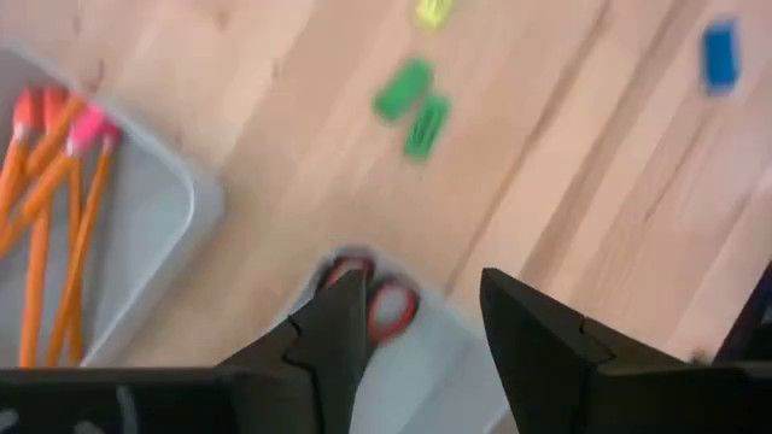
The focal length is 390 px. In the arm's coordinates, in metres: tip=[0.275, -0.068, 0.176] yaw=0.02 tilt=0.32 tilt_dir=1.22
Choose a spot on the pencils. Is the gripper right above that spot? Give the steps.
Pencils: pixel (48, 193)
Spot straight below the gripper: (373, 234)
Offset right in the image ≈ -0.200 m
Offset up in the image ≈ 0.031 m
Image right, in the arm's axes = (cos(yaw), sin(yaw)) = (cos(0.02), sin(0.02)) = (1.000, 0.020)
Image up, in the arm's axes = (-sin(yaw), cos(yaw)) = (-0.020, 1.000)
Move = offset right × image right + offset up × image up = -0.200 × (1.000, 0.020) + 0.031 × (-0.020, 1.000) = (-0.201, 0.027) m
New position = tip + move = (0.275, -0.068) + (-0.201, 0.027) = (0.074, -0.041) m
Distance to move = √((-0.201)² + 0.027²) = 0.203 m
Lined up (within 0.02 m)? 0.203 ≥ 0.02, so no
